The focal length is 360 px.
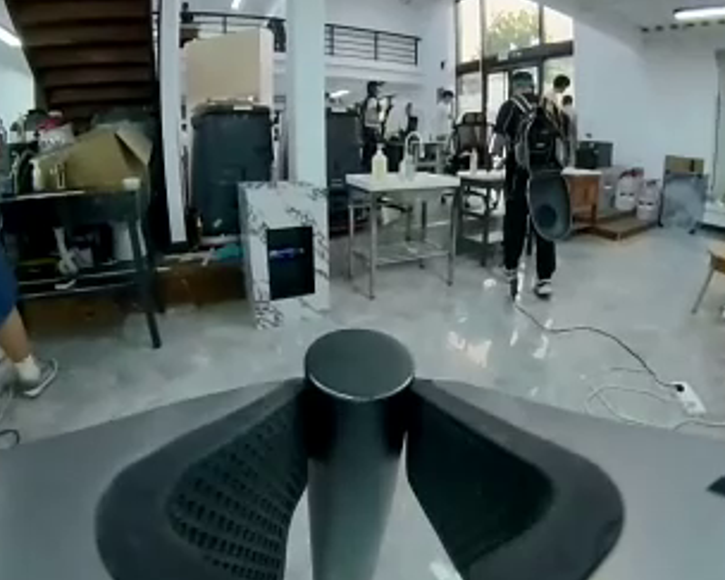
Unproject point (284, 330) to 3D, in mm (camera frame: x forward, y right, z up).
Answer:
(2091, -445, -242)

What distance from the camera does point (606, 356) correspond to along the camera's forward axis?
5.823ft

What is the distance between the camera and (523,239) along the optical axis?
262.8 centimetres

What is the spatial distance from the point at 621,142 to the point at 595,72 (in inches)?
49.26

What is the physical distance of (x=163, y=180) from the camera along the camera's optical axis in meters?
2.20

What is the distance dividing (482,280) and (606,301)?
93.4 centimetres

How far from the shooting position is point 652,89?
4.05 m

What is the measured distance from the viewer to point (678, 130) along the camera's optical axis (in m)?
3.97

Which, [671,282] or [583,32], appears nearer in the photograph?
[671,282]

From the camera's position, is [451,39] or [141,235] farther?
[451,39]

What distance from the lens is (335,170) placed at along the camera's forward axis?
8.851ft

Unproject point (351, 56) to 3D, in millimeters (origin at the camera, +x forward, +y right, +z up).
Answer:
(5180, -161, 3883)

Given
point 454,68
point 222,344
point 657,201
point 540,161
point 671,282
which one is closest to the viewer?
point 222,344

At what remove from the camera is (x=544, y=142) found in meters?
2.14

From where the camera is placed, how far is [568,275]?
2.85 meters

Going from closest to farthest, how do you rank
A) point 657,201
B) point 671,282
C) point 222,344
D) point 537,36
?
1. point 222,344
2. point 671,282
3. point 657,201
4. point 537,36

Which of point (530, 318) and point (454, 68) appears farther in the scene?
point (454, 68)

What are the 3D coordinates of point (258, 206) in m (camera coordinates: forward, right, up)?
(1.822, -0.552, 0.432)

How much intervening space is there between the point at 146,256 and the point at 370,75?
16.574 feet

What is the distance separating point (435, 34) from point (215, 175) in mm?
5445

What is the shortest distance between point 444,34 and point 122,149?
6.00 metres

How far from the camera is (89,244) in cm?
201.4

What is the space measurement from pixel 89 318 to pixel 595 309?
3.33 metres
